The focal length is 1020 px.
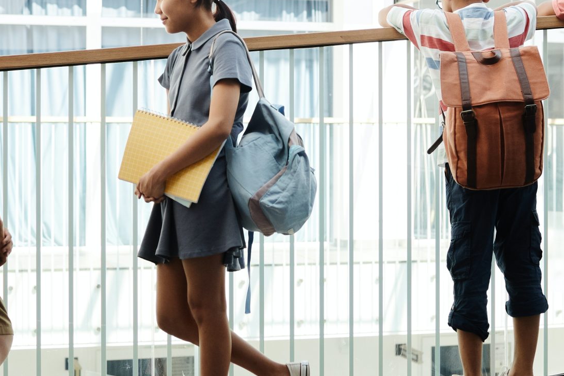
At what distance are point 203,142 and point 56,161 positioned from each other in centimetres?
283

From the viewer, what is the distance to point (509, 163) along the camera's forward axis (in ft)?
8.38

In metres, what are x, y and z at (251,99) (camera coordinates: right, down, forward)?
(-0.08, -0.22, 2.53)

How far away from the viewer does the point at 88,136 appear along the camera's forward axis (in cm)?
533

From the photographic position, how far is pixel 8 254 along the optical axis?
2358mm

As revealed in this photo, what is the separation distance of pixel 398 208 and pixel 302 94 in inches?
66.3

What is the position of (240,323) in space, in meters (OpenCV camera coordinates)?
(-0.24, 0.78, 6.01)

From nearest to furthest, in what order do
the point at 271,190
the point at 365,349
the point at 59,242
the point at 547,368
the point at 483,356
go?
1. the point at 271,190
2. the point at 547,368
3. the point at 483,356
4. the point at 59,242
5. the point at 365,349

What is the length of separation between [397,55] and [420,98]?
5.78m

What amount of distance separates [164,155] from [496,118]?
84 cm

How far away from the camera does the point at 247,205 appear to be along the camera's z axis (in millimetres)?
2335

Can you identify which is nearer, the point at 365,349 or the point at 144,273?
the point at 144,273

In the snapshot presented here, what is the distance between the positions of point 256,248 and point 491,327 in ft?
8.82

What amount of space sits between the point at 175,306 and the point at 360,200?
567 cm

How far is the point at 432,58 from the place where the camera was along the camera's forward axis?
2594mm

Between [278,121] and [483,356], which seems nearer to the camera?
[278,121]

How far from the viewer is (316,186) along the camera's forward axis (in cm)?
243

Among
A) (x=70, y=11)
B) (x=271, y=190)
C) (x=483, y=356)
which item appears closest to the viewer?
(x=271, y=190)

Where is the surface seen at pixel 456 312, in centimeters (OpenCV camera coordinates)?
(46, 32, 270)

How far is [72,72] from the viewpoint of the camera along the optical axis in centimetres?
273

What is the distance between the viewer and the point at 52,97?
7.98 meters

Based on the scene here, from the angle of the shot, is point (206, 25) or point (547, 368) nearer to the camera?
point (206, 25)

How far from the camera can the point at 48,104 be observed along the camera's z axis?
7.89 meters
